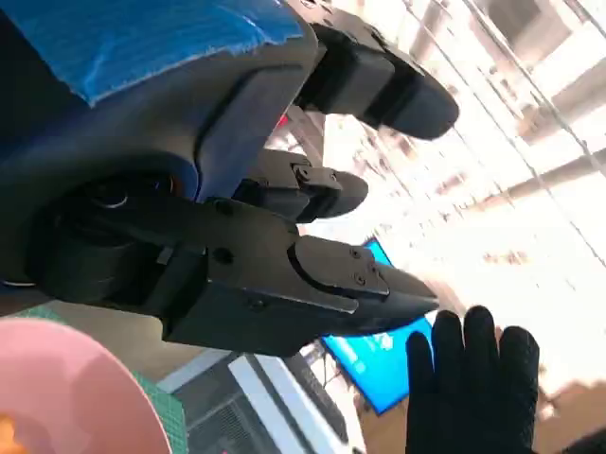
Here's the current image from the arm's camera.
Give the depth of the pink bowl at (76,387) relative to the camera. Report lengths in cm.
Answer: about 30.9 cm
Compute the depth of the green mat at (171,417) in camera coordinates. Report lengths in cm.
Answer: about 50.9 cm
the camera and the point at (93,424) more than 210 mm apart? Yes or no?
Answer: yes
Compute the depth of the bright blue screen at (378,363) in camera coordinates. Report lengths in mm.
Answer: about 1188 mm
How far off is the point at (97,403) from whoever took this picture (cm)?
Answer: about 31.5 cm
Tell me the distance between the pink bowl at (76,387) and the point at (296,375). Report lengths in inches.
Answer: about 34.3 in
